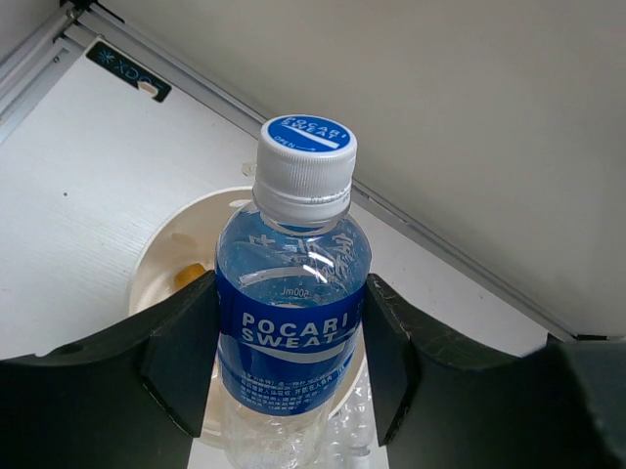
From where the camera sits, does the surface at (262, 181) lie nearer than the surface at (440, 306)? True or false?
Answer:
true
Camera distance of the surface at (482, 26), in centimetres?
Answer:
37.2 cm
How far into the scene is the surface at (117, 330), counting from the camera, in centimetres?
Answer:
8.8 cm
